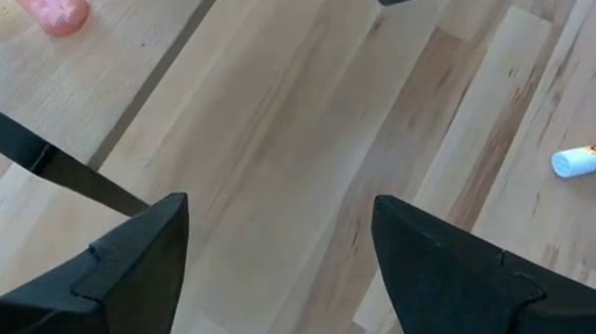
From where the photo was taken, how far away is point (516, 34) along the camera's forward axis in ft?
1.170

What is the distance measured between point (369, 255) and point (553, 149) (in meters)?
0.157

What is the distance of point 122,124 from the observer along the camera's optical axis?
17.1 cm

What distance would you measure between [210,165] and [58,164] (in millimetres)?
181

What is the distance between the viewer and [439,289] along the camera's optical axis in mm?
81

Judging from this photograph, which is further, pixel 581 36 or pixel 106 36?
pixel 581 36

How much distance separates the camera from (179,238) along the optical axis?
0.092 meters

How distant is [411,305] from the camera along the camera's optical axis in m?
0.092

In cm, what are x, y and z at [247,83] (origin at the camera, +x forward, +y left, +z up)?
(33.2, 4.0, 6.5)

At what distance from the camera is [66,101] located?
16.8 centimetres

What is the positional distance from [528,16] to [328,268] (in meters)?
0.257

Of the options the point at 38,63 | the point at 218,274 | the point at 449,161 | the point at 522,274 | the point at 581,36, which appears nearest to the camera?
the point at 522,274

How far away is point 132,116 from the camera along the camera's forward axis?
6.85 inches

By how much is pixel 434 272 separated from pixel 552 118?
311 mm

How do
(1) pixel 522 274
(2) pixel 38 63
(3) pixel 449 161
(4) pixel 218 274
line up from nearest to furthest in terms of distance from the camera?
1. (1) pixel 522 274
2. (2) pixel 38 63
3. (4) pixel 218 274
4. (3) pixel 449 161

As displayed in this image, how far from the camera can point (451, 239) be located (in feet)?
0.276

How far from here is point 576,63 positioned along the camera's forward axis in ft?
1.161

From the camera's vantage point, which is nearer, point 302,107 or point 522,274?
point 522,274

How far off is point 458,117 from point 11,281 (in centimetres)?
34.4

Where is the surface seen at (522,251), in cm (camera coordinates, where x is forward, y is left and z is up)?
(31.8, -15.2, -5.7)

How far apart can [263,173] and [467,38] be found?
0.195 meters

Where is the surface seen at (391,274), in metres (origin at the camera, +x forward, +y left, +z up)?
(0.100, -0.020, -0.024)

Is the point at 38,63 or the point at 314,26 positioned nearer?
the point at 38,63
